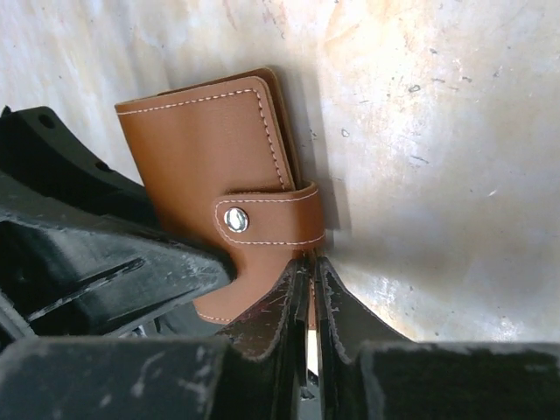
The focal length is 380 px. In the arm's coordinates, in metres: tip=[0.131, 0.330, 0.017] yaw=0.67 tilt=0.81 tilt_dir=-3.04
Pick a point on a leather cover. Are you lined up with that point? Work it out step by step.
Leather cover: pixel (208, 137)
Where the gripper would land, going straight down: (326, 255)
Error right in the image ≈ -0.032 m
Error up in the image ≈ 0.048 m
Image right, in the arm's axes = (cos(yaw), sin(yaw)) = (cos(0.67), sin(0.67)) = (0.784, 0.621)
Image up, in the arm's axes = (-sin(yaw), cos(yaw)) = (-0.621, 0.784)
Move = error right * image right + error up * image up = -0.032 * (0.784, 0.621) + 0.048 * (-0.621, 0.784) = (-0.055, 0.018) m
New position = tip + move = (0.131, 0.330) + (-0.055, 0.018) = (0.076, 0.348) m
Length of the move = sqrt((-0.055)^2 + 0.018^2) = 0.058 m
Lined up (within 0.02 m)? 0.058 >= 0.02, so no
